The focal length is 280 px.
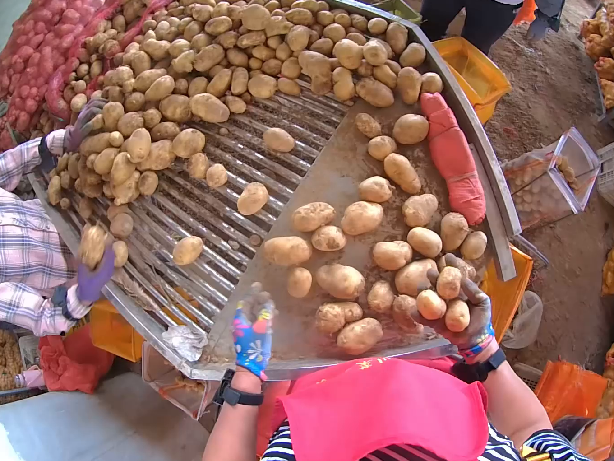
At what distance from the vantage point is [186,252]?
1.772 feet

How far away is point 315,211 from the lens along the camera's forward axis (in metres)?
0.507

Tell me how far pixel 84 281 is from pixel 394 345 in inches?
25.70

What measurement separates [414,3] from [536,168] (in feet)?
6.371

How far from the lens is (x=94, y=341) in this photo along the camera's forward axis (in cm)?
82.2

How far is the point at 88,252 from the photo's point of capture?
403 millimetres

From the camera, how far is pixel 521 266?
0.579m

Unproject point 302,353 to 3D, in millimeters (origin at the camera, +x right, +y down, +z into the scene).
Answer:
(-11, 254, 534)

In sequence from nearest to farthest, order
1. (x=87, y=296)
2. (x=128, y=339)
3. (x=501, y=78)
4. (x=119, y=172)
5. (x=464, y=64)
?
(x=87, y=296) < (x=119, y=172) < (x=501, y=78) < (x=464, y=64) < (x=128, y=339)

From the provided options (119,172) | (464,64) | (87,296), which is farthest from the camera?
(464,64)

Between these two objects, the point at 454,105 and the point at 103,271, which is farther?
the point at 454,105

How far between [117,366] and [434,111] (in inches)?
81.40

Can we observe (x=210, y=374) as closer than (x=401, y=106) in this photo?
Yes

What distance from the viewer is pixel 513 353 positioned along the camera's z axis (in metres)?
1.087

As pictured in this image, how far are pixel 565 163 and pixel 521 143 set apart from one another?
1.955 feet

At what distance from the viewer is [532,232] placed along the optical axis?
3.826 feet

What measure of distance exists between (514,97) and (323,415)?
2031 mm

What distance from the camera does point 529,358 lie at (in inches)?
42.21

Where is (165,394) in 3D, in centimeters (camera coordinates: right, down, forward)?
(-51.1, 58.1, 77.2)

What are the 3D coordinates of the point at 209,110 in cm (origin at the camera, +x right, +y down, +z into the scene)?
(-22.5, -27.8, 57.4)

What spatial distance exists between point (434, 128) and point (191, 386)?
1.185m

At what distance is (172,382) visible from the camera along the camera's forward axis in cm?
87.7

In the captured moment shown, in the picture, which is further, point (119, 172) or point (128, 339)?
point (128, 339)
